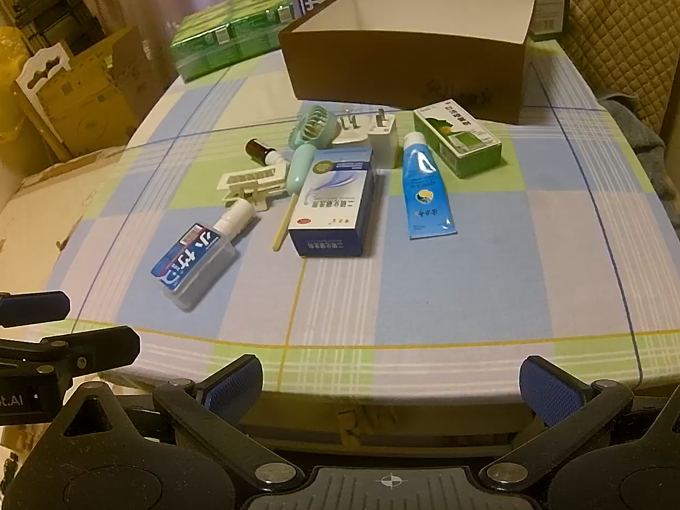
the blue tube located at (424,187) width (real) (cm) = 4.3
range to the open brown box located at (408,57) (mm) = 449
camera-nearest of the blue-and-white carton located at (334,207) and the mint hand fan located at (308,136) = blue-and-white carton
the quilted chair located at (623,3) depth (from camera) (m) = 0.645
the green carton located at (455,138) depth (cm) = 42.1
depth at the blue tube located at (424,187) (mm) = 408
